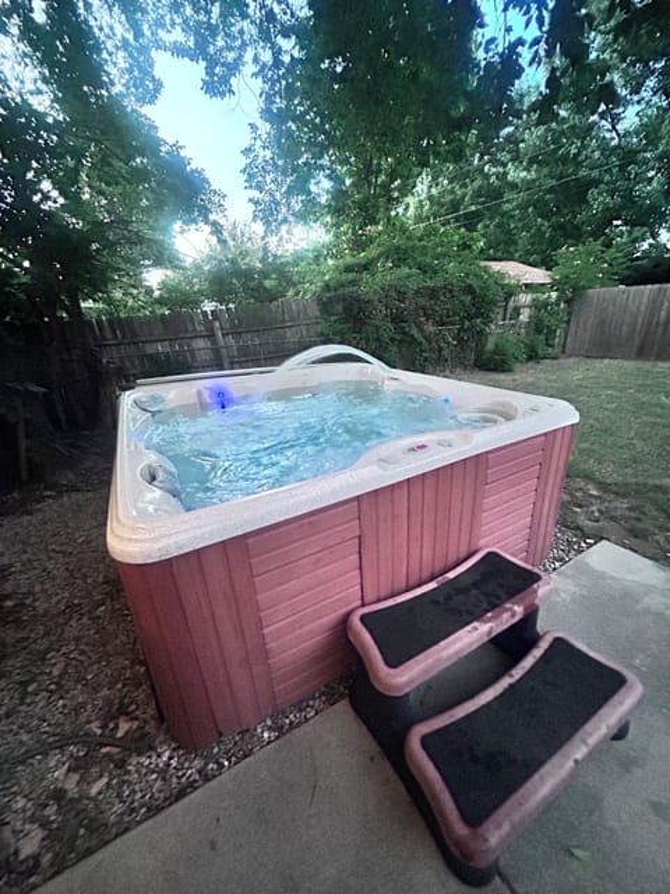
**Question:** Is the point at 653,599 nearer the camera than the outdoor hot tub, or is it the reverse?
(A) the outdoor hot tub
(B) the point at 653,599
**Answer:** A

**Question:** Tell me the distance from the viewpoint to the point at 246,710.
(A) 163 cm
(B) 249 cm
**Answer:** A

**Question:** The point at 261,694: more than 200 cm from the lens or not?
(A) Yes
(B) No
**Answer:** B

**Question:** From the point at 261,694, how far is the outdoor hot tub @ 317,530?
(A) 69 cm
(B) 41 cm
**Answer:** A

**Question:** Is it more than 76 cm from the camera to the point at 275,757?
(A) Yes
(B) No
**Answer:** A

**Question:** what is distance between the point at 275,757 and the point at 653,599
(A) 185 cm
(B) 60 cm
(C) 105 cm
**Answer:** A

